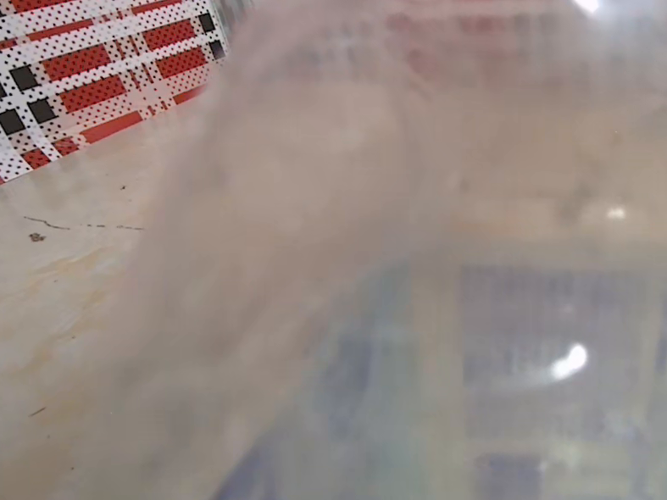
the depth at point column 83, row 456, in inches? 12.6 in
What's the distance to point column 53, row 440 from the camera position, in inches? 13.2 in
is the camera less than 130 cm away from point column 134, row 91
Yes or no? yes
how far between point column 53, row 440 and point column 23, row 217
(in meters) 0.302 m
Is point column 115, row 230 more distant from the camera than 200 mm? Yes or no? yes
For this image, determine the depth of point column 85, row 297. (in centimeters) 45.2 cm
